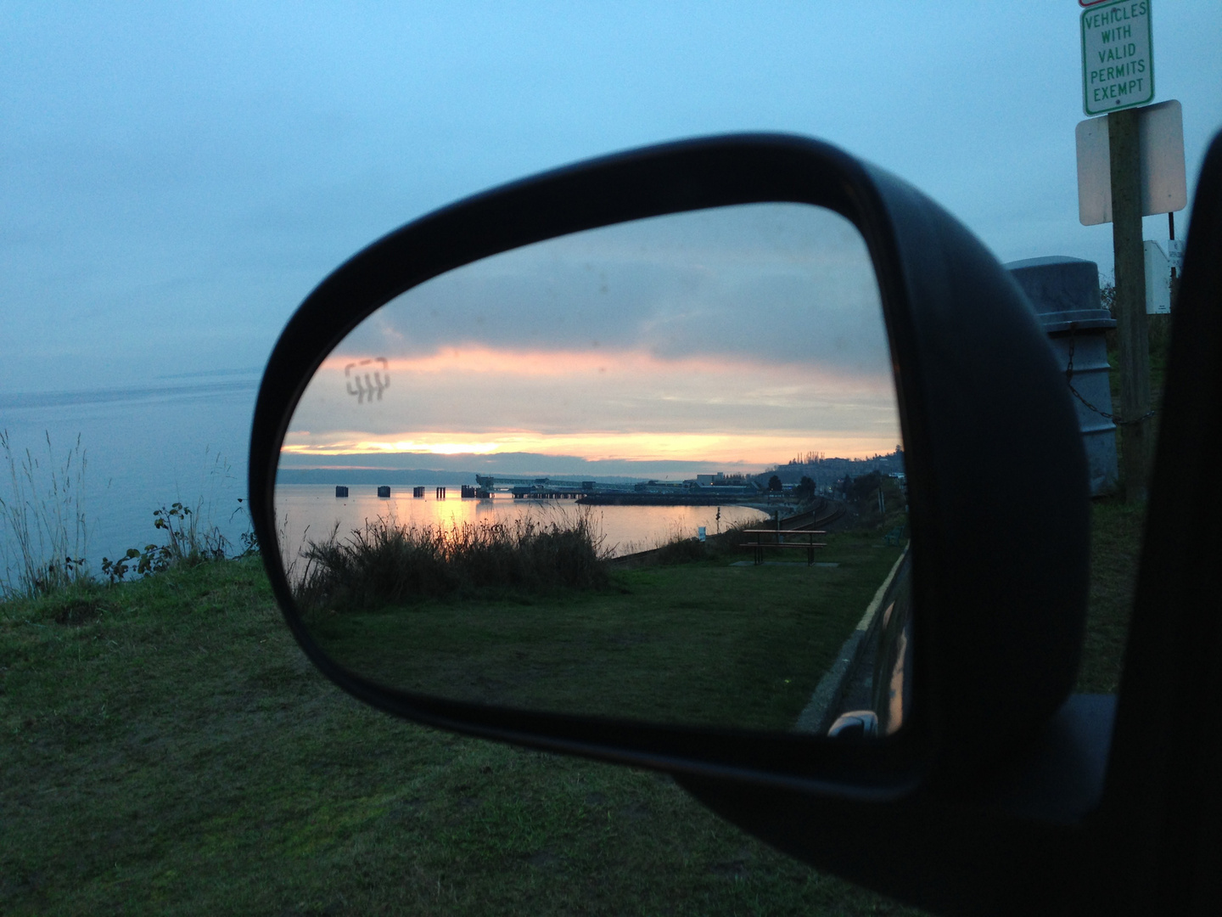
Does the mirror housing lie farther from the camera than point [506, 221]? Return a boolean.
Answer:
False
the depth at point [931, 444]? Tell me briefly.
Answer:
The camera is 321 mm from point [931, 444].
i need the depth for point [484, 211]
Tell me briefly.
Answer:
Approximately 471 mm.
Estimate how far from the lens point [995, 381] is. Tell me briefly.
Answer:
Approximately 338 mm.
